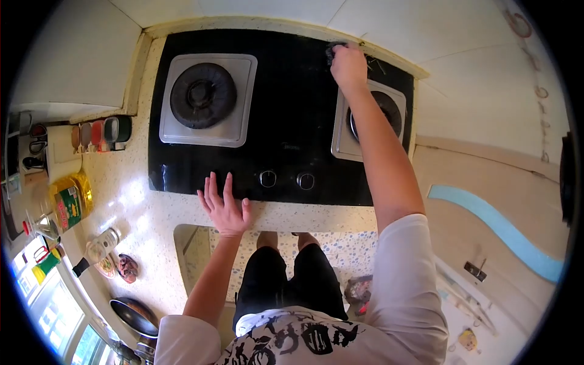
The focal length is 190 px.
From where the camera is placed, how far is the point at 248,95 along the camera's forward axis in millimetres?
407

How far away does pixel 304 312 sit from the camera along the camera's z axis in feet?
1.46

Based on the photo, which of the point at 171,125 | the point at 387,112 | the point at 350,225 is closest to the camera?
the point at 171,125

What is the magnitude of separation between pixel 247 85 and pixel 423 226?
0.45 metres

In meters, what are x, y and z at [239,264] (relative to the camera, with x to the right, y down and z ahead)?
(-0.391, 0.708, 1.392)

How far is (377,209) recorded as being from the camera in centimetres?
28.2

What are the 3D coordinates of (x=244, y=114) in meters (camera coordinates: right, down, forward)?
(-0.101, -0.151, 0.416)

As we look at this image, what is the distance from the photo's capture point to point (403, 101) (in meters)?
0.46

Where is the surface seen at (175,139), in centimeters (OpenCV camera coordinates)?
(-27.6, -9.6, 39.8)

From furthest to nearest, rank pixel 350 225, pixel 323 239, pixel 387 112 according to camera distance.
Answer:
1. pixel 323 239
2. pixel 350 225
3. pixel 387 112

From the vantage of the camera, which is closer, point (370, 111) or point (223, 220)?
point (370, 111)

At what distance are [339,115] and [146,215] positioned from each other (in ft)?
2.05

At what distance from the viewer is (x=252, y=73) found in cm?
39.5

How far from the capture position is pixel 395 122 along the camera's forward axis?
436 mm

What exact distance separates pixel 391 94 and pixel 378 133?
0.28 meters

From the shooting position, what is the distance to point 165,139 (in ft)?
1.29

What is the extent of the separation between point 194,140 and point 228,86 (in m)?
0.15

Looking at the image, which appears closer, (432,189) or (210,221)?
(210,221)

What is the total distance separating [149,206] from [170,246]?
0.463 feet

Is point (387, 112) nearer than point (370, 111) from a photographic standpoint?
No

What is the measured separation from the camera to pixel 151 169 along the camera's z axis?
5.849ft

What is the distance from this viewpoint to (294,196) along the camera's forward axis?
0.88 m

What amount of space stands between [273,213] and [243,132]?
222 millimetres
